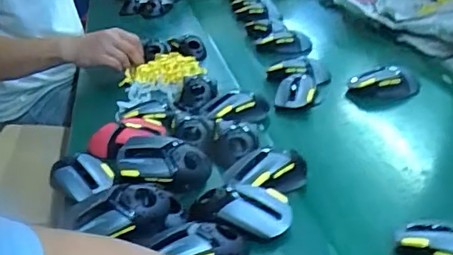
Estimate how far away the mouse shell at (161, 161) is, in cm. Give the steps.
Edge pixels: (116, 153), (211, 173)
Real size ≈ 12.6 cm
Size in pixels = √((211 − 116)² + (173 − 153)²) = 97 px
Focal length ≈ 510 px
Distance = focal length × real size / size in pixels = 510 × 12.6 / 97 = 66.2 cm
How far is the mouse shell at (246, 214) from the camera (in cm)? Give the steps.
Edge pixels: (200, 196), (290, 227)
Real size ≈ 11.1 cm
Size in pixels = √((290 − 200)² + (227 − 196)²) = 95 px
Distance = focal length × real size / size in pixels = 510 × 11.1 / 95 = 59.6 cm
